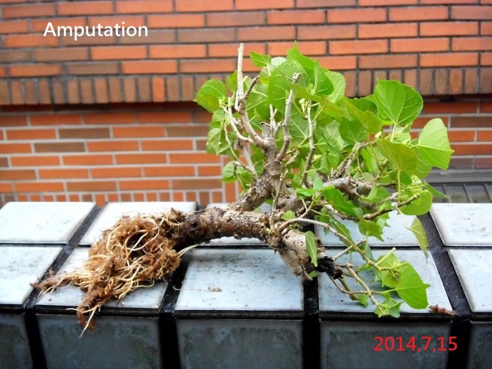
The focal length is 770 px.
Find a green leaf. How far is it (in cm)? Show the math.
Location: (282, 83)
Edge pixels: (273, 106), (293, 61)
Size in the image = √((293 − 273)² + (106 − 61)²) = 49 px
Physical size ≈ 3.8 cm
Distance = focal length × physical size ÷ size in the image = 770 × 3.8 ÷ 49 = 59.7 cm
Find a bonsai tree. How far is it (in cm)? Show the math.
Location: (296, 179)
Edge pixels: (40, 284), (443, 130)
Size in the image = √((443 − 40)² + (284 − 130)²) = 431 px
Physical size ≈ 35.0 cm
Distance = focal length × physical size ÷ size in the image = 770 × 35.0 ÷ 431 = 62.5 cm
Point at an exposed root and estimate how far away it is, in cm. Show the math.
Location: (122, 262)
Edge pixels: (42, 293), (182, 216)
Size in the image = √((182 − 42)² + (293 − 216)²) = 160 px
Physical size ≈ 13.3 cm
Distance = focal length × physical size ÷ size in the image = 770 × 13.3 ÷ 160 = 64.0 cm
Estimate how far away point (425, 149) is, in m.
0.574
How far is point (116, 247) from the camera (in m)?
0.648
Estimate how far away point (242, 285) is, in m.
0.631
